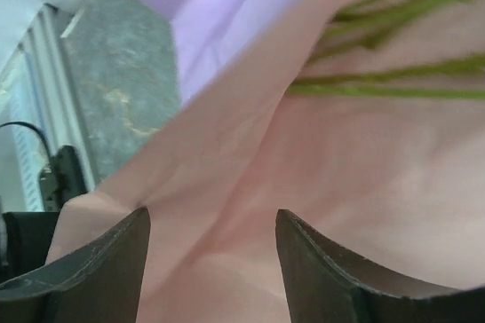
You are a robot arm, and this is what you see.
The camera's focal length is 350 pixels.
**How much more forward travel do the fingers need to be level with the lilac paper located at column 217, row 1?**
188 millimeters.

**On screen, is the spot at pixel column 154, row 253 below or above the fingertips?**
Below.

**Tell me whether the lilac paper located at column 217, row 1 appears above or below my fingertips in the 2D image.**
Above.

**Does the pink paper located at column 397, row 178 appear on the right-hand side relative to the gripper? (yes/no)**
Yes.

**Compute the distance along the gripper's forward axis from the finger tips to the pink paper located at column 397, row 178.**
29 millimeters.

